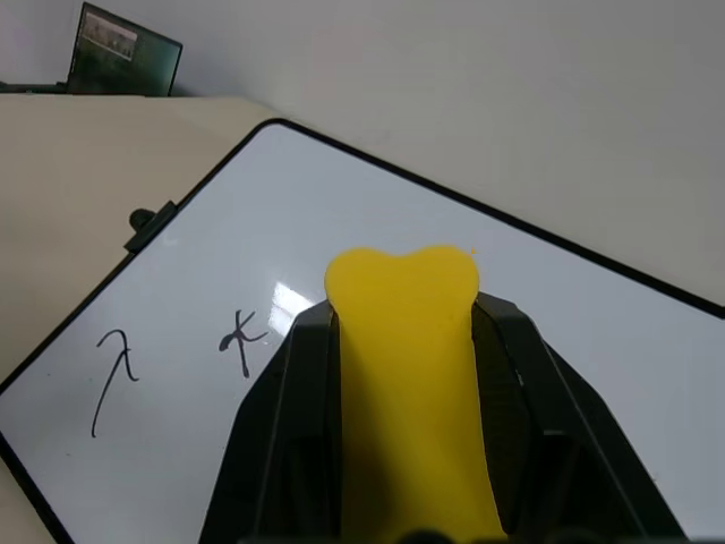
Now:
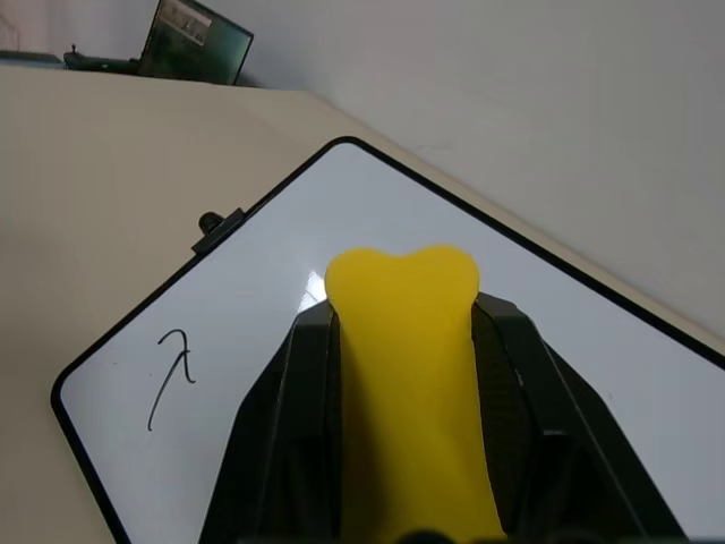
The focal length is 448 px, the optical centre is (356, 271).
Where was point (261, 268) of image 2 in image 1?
[198, 256]
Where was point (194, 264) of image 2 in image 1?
[128, 262]
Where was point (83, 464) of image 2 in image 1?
[24, 483]
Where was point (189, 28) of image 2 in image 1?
[115, 45]
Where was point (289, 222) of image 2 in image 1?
[223, 208]
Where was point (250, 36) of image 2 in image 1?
[179, 47]
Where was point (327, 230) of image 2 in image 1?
[262, 211]
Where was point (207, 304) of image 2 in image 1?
[146, 300]
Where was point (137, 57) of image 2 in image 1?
[64, 80]
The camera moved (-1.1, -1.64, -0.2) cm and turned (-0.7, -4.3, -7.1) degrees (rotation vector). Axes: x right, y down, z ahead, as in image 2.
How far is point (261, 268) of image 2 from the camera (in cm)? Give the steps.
In image 1: (198, 256)
Lens distortion: small
Corrected for the turn = (198, 256) rotated by (0.7, 4.3, 7.1) degrees = (238, 234)
Shift in y = 234 - 268 = -34 px
Pixels from centre = 234 - 271 = -37 px
Depth = (focal length * move down - pixels from centre * move ahead) / shift = (448 * (-1.64) - (-37) * (-0.2)) / (-34) = (-734.72 - 7.4) / (-34) = -742.12 / (-34) = 21.8 cm
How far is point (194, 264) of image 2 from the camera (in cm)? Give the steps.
In image 1: (128, 262)
Lens distortion: small
Corrected for the turn = (128, 262) rotated by (0.7, 4.3, 7.1) degrees = (172, 232)
Shift in y = 232 - 264 = -32 px
Pixels from centre = 232 - 271 = -39 px
Depth = (focal length * move down - pixels from centre * move ahead) / shift = (448 * (-1.64) - (-39) * (-0.2)) / (-32) = (-734.72 - 7.8) / (-32) = -742.52 / (-32) = 23.2 cm
